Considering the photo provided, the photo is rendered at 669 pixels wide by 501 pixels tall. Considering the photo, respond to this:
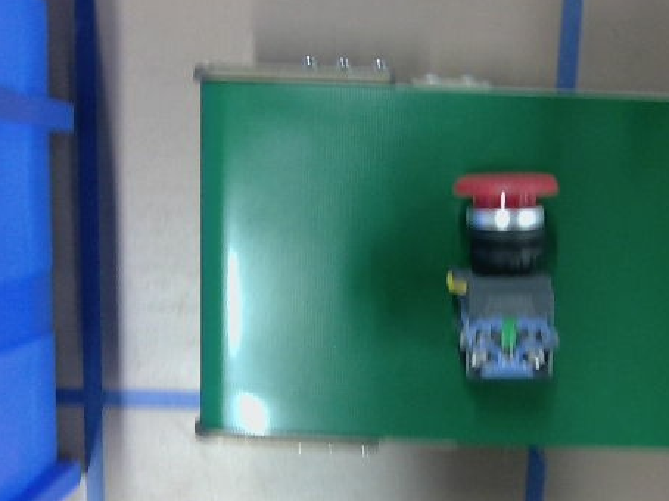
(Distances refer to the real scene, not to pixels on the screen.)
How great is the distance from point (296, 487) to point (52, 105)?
230 millimetres

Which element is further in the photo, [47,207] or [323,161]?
[47,207]

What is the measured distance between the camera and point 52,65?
1.173 feet

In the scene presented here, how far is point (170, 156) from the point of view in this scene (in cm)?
35.8

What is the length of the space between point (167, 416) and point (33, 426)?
65 mm

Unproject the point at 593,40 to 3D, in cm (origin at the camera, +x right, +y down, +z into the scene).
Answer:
(12.8, -10.4, 33.5)

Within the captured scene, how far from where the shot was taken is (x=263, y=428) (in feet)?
0.970

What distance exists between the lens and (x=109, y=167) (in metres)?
0.361

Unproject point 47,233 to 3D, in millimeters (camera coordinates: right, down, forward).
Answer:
(-144, -8, 355)

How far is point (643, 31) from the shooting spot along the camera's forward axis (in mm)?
333

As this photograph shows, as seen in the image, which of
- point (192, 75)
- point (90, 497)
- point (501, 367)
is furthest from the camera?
point (90, 497)

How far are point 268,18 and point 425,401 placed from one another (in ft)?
0.662

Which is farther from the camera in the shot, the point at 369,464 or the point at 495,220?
the point at 369,464

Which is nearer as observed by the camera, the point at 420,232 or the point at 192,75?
the point at 420,232

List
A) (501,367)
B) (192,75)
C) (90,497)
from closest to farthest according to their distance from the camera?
(501,367)
(192,75)
(90,497)

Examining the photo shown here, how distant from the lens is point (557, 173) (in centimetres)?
27.8

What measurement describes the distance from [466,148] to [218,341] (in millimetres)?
132

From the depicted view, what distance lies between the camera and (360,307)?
0.949 ft

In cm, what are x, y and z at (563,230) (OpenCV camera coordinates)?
(9.6, -0.8, 28.1)

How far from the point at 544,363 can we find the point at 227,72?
0.173 metres

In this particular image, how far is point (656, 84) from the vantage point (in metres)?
0.335

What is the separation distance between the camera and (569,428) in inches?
11.25

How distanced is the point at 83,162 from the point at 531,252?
231mm
